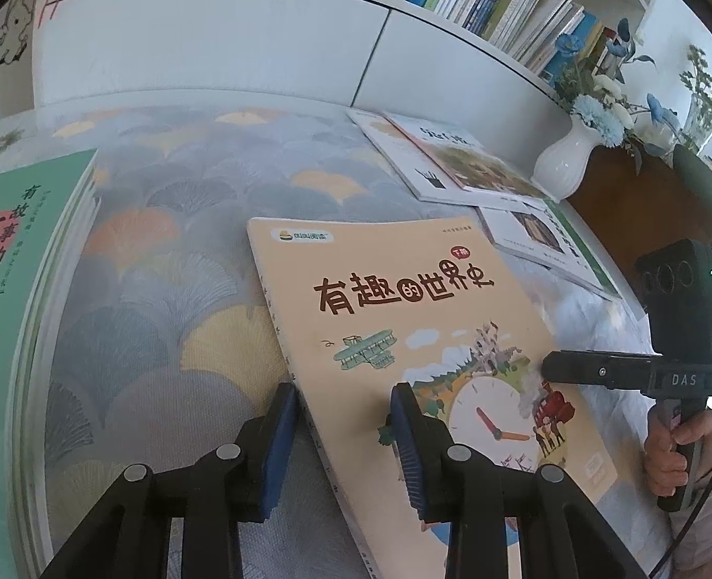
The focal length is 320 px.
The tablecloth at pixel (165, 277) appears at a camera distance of 13.1 centimeters.
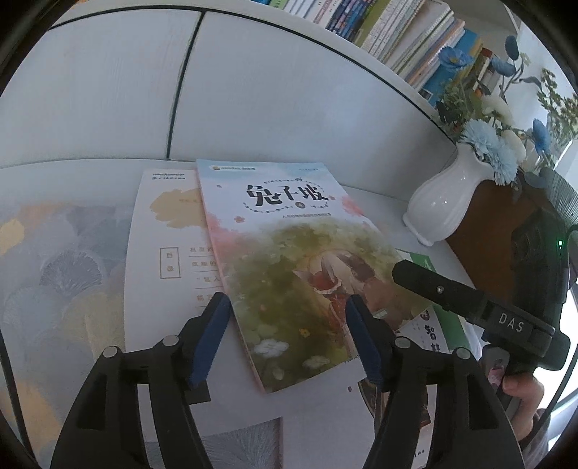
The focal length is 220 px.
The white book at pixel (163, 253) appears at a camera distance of 13.7 centimeters.
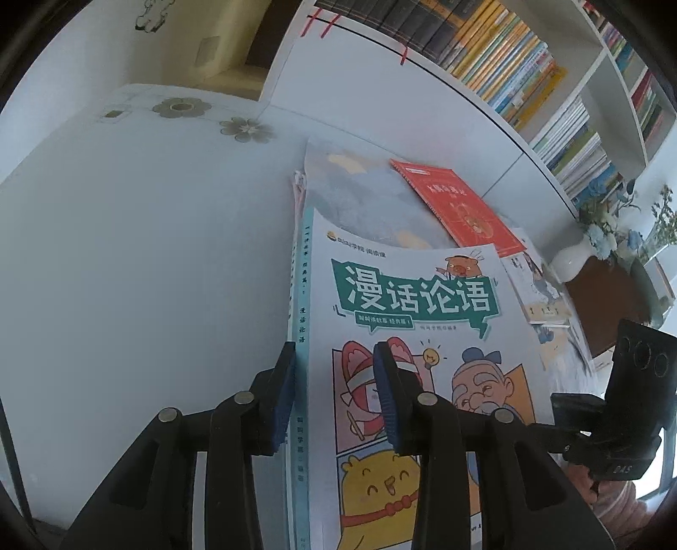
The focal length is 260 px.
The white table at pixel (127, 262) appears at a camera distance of 12.5 centimeters.
